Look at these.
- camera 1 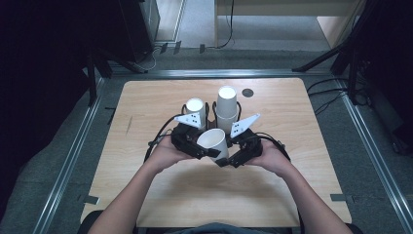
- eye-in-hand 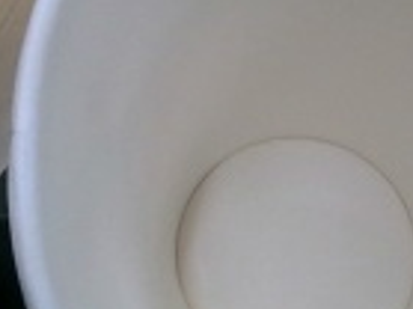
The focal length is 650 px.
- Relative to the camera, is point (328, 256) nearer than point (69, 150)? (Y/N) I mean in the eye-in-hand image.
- N
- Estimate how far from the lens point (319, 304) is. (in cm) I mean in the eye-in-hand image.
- approximately 11.0 centimetres
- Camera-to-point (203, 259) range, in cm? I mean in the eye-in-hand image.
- approximately 11.7 centimetres
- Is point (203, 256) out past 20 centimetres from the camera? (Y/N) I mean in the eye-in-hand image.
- N
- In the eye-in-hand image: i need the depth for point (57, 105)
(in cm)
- approximately 7.1 centimetres
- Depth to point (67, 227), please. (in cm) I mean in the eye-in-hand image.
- approximately 7.1 centimetres
